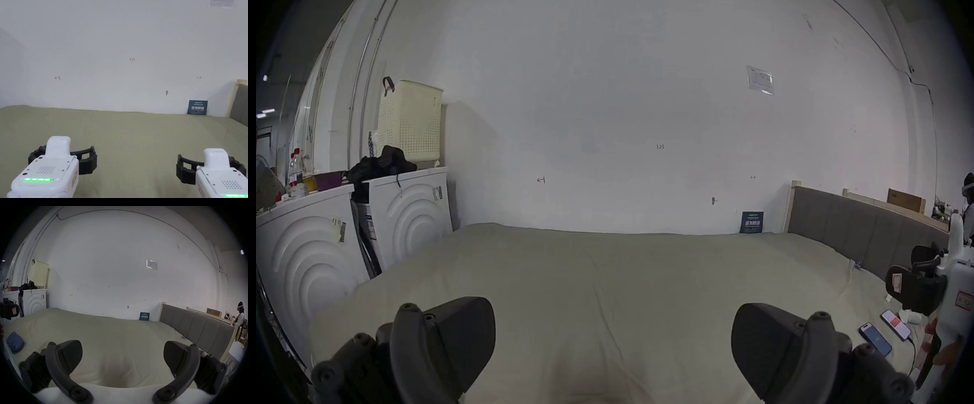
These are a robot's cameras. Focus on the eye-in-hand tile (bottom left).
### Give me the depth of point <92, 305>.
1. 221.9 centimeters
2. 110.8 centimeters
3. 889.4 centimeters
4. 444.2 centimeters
2

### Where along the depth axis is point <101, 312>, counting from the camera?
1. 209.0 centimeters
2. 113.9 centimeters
2

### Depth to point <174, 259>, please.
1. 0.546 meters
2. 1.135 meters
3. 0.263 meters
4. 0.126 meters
2

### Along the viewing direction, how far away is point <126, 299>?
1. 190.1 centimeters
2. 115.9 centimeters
2

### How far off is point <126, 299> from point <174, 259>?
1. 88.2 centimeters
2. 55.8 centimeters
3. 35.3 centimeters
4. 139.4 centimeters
4

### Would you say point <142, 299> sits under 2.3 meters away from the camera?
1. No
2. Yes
2

